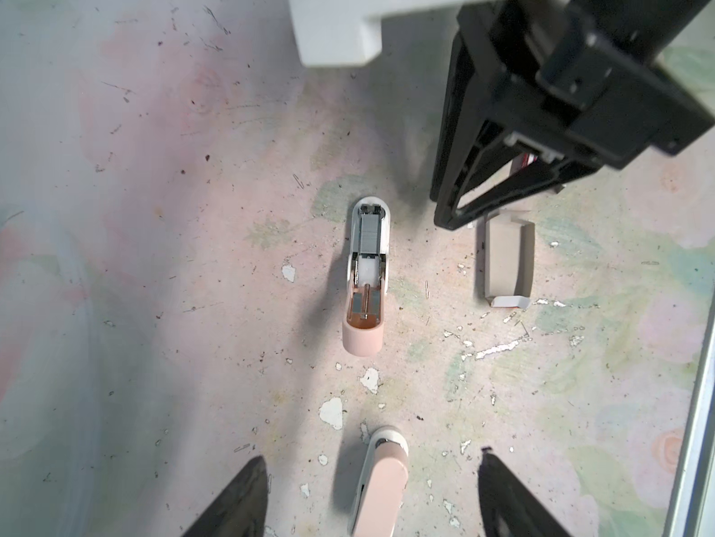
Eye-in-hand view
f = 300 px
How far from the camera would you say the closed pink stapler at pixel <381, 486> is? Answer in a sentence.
The distance from the camera to the closed pink stapler at pixel <381, 486> is 17.5 cm.
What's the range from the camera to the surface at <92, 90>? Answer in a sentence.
Measured from the camera, the surface at <92, 90> is 25.1 cm away.
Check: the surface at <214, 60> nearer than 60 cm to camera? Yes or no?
Yes
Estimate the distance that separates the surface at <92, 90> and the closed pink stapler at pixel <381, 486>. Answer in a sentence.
A straight line from the surface at <92, 90> to the closed pink stapler at pixel <381, 486> would be 33.6 cm long.
